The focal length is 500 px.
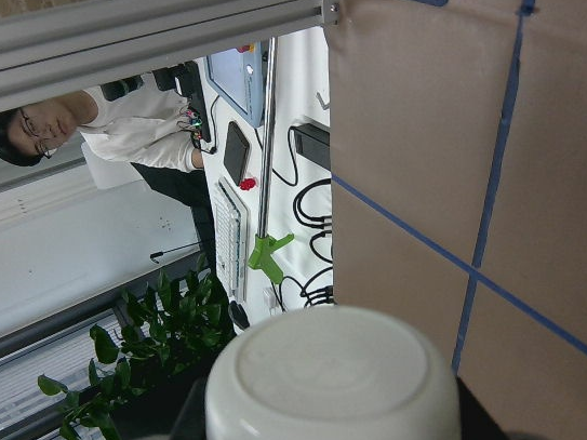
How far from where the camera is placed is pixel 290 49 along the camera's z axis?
2.531ft

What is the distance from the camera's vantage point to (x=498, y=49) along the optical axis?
1.290 feet

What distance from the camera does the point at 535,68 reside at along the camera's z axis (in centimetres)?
37.3

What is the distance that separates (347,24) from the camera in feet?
1.727

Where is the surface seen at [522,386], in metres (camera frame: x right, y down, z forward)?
(0.236, 0.171, 0.519)

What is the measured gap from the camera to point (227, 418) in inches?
4.23

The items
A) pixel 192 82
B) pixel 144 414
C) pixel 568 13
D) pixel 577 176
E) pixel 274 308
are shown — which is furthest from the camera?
pixel 274 308

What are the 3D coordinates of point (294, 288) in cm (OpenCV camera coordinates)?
(0.2, 15.3, 112.9)

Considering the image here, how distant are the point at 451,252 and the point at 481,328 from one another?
0.088m

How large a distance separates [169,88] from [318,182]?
1.861 ft

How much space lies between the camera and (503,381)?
0.540m

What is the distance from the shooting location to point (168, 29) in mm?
432

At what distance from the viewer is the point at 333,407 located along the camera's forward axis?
106mm

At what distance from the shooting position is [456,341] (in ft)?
1.916

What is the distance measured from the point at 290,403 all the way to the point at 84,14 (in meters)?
0.386

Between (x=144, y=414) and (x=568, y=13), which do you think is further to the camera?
(x=144, y=414)

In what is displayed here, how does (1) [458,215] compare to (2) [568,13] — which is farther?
(1) [458,215]

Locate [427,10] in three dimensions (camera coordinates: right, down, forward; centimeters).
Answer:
(11.6, -18.2, 43.6)

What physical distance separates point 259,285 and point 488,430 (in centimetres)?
123.0

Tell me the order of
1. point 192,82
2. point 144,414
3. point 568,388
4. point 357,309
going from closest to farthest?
point 357,309 < point 568,388 < point 144,414 < point 192,82

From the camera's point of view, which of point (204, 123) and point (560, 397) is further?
point (204, 123)

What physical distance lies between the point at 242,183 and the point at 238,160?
5.5cm

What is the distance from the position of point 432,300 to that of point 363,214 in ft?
0.446
